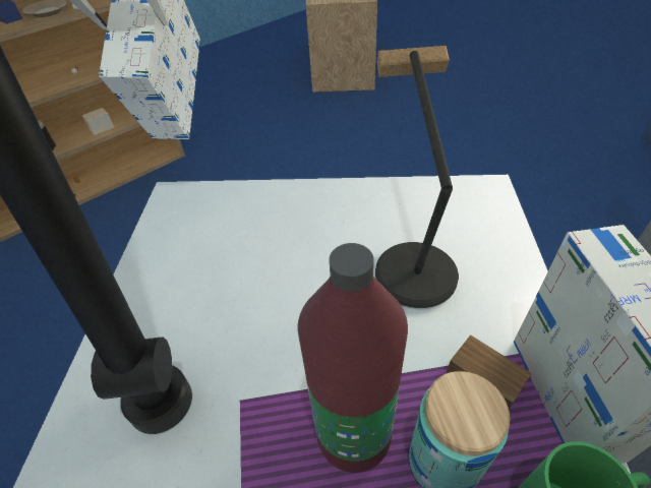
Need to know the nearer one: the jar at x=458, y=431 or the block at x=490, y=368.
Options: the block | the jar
the jar

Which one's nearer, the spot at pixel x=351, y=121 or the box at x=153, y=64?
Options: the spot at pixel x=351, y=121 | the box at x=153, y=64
the box at x=153, y=64

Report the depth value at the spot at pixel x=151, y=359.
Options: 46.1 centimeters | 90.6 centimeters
46.1 centimeters

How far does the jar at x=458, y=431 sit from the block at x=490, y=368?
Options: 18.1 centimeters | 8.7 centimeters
18.1 centimeters

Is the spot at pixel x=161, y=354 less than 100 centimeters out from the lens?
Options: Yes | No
Yes

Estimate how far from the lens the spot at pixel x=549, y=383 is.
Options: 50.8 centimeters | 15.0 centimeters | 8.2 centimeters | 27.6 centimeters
50.8 centimeters

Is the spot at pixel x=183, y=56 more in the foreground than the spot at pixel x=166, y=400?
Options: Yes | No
No

